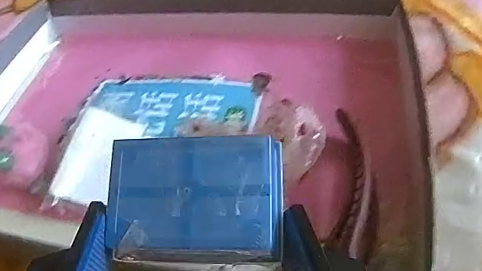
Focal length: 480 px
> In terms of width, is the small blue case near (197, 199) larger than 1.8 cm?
yep
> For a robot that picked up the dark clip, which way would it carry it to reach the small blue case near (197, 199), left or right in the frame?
left
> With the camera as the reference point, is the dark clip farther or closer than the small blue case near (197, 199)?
farther
